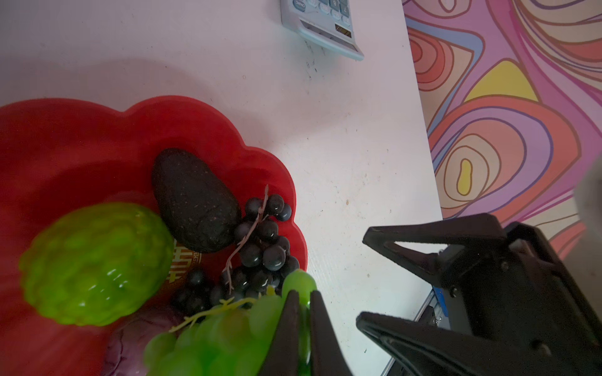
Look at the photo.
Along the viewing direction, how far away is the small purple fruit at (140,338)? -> 152 mm from the camera.
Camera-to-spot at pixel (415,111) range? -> Approximately 474 mm.
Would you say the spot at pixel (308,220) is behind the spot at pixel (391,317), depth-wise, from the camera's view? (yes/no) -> yes
